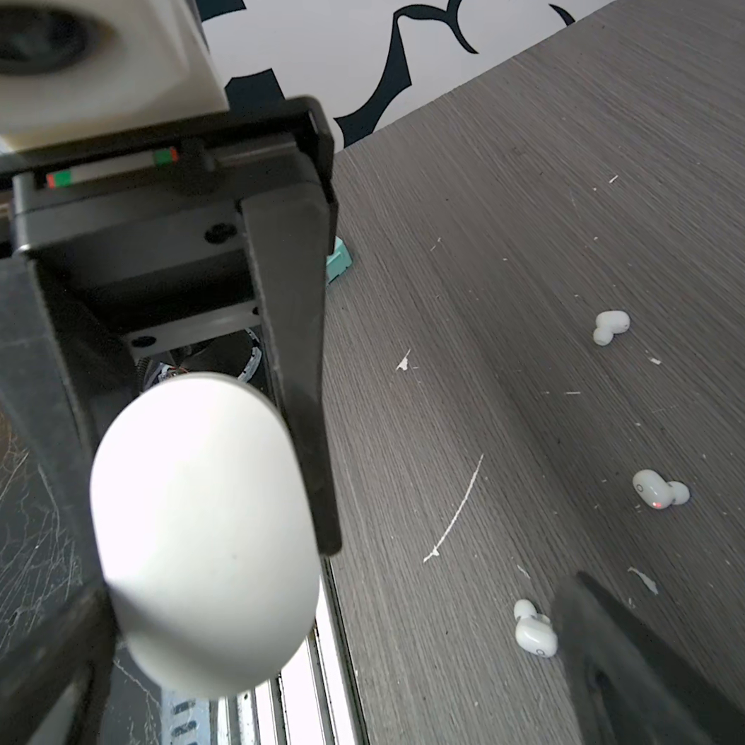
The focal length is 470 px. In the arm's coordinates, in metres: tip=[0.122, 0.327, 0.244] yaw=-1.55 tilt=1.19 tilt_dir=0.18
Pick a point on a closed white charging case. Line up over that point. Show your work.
Closed white charging case: pixel (198, 484)
Where the gripper would land: (335, 597)
Gap right in the image ≈ -0.018 m
Gap up in the image ≈ 0.014 m
Image right, in the arm's axes = (cos(yaw), sin(yaw)) = (cos(-1.55), sin(-1.55)) = (0.021, -1.000)
Image up, in the arm's axes = (-sin(yaw), cos(yaw)) = (1.000, 0.021)
Move = gap right × image right + gap up × image up = -0.018 × (0.021, -1.000) + 0.014 × (1.000, 0.021) = (0.014, 0.018) m
Target = tip + move = (0.122, 0.327) + (0.014, 0.018) = (0.136, 0.345) m
Distance to move = √(0.014² + 0.018²) = 0.023 m
Lined up already (within 0.02 m)? 0.023 ≥ 0.02, so no
